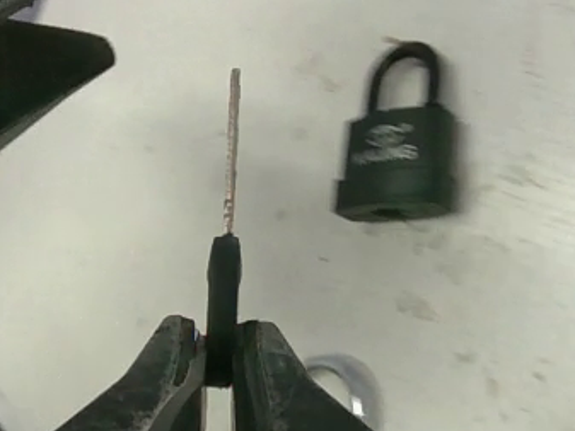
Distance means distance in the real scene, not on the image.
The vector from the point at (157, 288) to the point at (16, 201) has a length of 213 millimeters.
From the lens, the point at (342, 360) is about 368 millimeters away.
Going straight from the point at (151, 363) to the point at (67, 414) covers 431 millimeters.
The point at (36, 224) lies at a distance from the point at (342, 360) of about 321 millimeters.
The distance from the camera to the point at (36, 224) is 584 millimeters.
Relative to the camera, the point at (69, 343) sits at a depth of 521 millimeters.
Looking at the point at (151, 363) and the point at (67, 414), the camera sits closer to the point at (151, 363).
